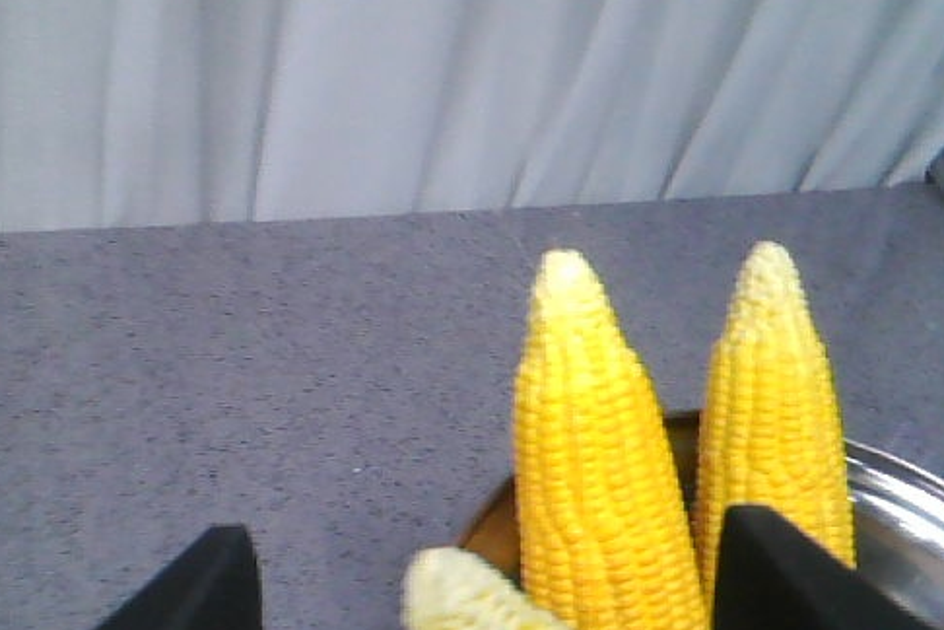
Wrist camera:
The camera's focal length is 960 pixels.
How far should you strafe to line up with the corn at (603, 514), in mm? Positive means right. +33
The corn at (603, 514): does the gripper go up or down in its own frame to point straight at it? down
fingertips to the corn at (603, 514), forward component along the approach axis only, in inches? 5
